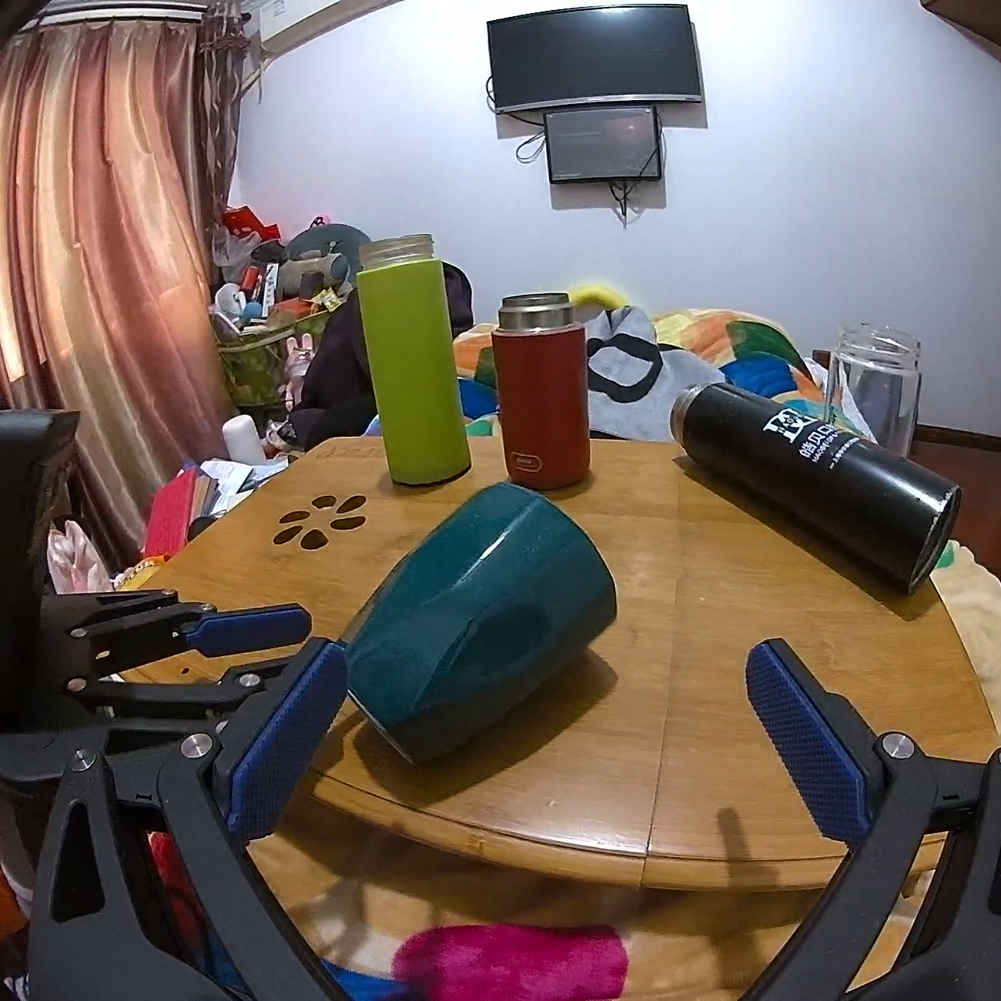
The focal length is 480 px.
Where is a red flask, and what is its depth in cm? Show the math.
Position in the image: (543, 393)
Edge pixels: (534, 293), (553, 489)
Apparent span = √((553 − 534)² + (489 − 293)²) = 197 px
True span ≈ 12.9 cm
Depth = focal length × true span / apparent span = 480 × 12.9 / 197 = 31.4 cm
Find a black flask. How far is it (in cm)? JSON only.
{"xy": [816, 482], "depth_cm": 22.9}
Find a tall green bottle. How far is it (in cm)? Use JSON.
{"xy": [413, 363], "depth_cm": 30.5}
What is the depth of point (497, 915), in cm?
14.8
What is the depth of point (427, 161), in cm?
146.3
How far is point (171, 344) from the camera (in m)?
1.369
